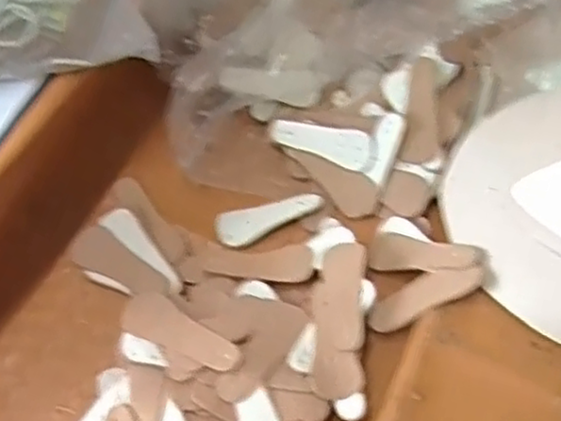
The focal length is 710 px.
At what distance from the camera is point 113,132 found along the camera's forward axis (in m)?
0.414

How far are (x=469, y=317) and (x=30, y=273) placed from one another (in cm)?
23.2

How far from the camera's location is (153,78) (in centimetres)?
42.5

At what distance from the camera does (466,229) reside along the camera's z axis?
38.0cm

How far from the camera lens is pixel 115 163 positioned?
42.4 centimetres

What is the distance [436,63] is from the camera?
41.1 centimetres

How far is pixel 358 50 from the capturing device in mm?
449

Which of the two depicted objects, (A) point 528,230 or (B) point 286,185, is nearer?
(A) point 528,230

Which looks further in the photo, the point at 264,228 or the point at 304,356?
the point at 264,228

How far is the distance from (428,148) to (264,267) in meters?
0.115

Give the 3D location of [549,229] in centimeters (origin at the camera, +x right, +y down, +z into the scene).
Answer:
(13.6, 1.0, 35.7)

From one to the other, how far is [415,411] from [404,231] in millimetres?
105

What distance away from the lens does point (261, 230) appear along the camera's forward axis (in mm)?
402

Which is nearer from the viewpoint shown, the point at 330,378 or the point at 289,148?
the point at 330,378

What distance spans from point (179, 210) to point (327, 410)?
0.471ft

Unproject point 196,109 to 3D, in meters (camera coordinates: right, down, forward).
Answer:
(-0.047, -0.057, 0.406)

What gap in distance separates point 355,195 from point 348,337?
0.093 metres

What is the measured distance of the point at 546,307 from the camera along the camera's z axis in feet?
1.141

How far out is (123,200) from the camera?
0.411 metres

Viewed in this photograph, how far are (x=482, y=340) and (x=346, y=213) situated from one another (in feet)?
0.346

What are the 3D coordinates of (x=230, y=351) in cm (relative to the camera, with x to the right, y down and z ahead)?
(-2.3, 6.6, 33.7)
